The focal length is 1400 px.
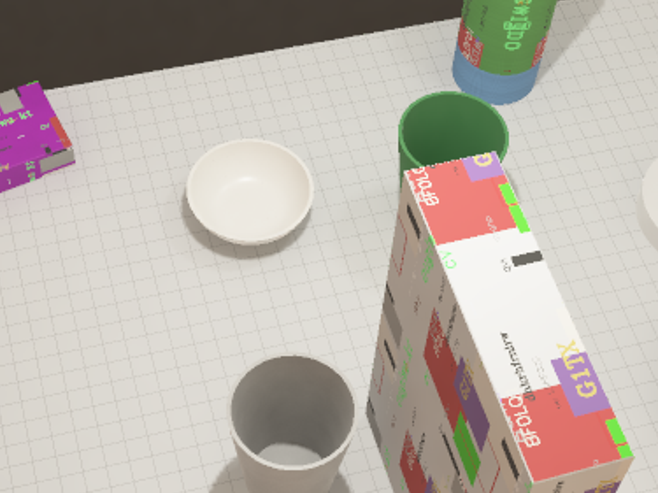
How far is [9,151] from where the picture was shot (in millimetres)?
1151

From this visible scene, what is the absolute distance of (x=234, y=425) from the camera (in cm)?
95.1

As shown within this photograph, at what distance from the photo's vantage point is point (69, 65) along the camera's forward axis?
1.625 meters

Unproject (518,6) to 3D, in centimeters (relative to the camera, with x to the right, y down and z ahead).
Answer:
(15.3, -19.4, 113.9)

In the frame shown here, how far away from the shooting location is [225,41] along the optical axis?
5.459 feet

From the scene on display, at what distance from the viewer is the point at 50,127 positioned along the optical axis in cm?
116.7

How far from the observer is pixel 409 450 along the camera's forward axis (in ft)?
3.118

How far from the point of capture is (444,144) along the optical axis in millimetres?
1141

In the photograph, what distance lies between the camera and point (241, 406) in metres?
0.970

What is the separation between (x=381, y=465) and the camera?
41.02 inches

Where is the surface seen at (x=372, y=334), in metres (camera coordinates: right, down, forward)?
(0.035, 0.069, 1.105)
